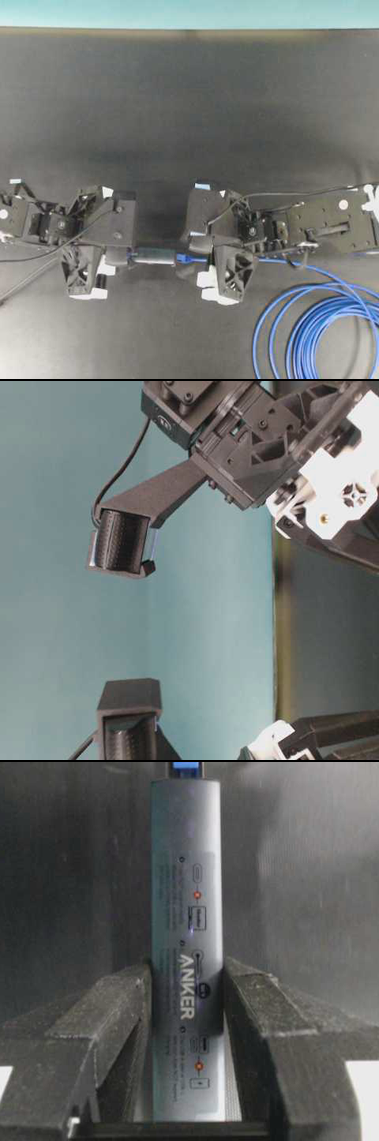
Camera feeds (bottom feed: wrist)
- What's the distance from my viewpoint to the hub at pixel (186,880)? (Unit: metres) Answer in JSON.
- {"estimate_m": 0.149}
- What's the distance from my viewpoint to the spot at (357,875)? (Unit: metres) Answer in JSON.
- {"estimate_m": 0.163}
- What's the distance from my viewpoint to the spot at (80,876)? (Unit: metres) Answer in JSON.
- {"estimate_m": 0.160}
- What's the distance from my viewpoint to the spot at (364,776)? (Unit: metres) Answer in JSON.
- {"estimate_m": 0.163}
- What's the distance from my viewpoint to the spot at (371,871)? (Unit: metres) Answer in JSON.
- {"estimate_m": 0.163}
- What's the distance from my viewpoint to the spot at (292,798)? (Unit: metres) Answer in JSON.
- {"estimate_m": 0.162}
